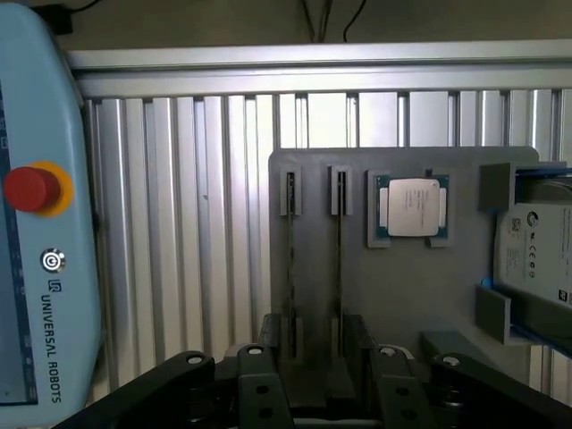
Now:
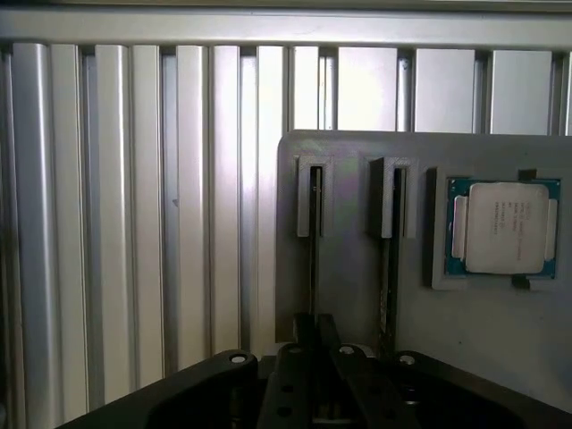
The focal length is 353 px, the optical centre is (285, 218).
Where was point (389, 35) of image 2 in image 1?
[340, 84]
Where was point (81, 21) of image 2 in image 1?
[144, 83]
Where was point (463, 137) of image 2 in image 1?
[384, 149]
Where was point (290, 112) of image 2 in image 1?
[278, 137]
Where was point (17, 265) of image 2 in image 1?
[107, 240]
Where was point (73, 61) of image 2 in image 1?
[139, 109]
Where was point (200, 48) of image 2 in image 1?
[219, 98]
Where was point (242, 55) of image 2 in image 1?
[246, 101]
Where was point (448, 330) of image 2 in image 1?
[382, 274]
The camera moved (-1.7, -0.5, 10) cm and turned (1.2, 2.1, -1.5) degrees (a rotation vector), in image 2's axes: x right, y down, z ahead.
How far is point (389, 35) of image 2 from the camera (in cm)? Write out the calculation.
Match in image 1: (340, 84)
Lens distortion: small
Corrected for the turn = (340, 84) rotated by (-1.2, -2.1, 1.5) degrees = (330, 94)
Parallax in x = 330 - 389 = -59 px
Pixels from centre = 330 - 285 = 45 px
Depth = (focal length * move right - pixels from centre * move ahead) / parallax = (353 * (-1.7) - 45 * 10) / (-59) = (-600.1 - 450) / (-59) = -1050.1 / (-59) = 17.8 cm
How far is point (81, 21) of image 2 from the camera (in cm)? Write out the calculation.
Match in image 1: (144, 83)
Lens distortion: small
Corrected for the turn = (144, 83) rotated by (-1.2, -2.1, 1.5) degrees = (133, 86)
Parallax in y = 86 - 21 = 65 px
Pixels from centre = 86 - 218 = -132 px
Depth = (focal length * move down - pixels from centre * move ahead) / parallax = (353 * (-0.5) - (-132) * 10) / 65 = (-176.5 - (-1320)) / 65 = 1143.5 / 65 = 17.6 cm
